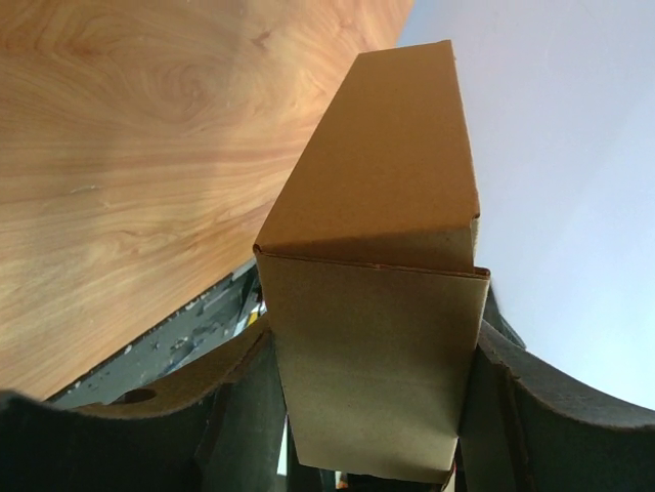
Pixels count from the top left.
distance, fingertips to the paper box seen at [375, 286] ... 5.6cm
